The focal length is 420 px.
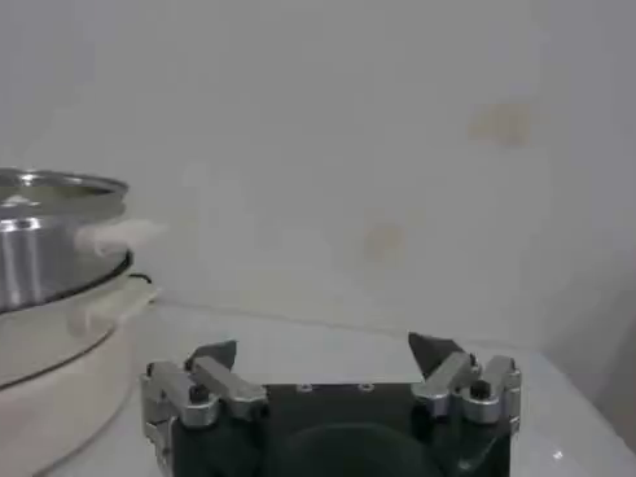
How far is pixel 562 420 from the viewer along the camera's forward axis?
1.536ft

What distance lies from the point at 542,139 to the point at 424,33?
0.209 m

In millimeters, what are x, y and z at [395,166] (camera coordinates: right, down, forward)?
(108, -100, 596)

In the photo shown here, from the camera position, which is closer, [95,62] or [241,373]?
[241,373]

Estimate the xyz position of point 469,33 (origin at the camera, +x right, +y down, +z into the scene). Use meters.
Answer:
(0.194, -0.263, 0.548)

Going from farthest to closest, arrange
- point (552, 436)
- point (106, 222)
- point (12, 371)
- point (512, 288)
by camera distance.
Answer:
1. point (512, 288)
2. point (552, 436)
3. point (106, 222)
4. point (12, 371)

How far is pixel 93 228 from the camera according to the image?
324 mm

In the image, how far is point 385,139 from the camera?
58.9 cm

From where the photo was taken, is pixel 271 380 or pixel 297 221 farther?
pixel 297 221

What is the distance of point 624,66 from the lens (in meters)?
0.536

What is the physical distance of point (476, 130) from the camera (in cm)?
57.2

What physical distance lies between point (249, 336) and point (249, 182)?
224 millimetres

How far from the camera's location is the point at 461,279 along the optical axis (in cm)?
62.0

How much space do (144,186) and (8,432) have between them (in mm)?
417

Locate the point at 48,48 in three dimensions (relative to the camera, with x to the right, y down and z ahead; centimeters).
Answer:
(-40.7, -28.6, 62.0)

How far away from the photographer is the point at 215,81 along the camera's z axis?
1.970 ft

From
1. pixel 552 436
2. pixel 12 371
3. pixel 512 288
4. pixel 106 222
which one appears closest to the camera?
pixel 12 371

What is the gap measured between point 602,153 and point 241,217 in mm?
501

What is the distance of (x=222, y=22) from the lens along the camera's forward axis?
583 millimetres

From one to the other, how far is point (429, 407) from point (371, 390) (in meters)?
0.018

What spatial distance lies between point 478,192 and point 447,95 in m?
0.138

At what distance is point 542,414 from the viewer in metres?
0.475

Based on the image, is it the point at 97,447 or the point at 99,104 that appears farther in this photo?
the point at 99,104
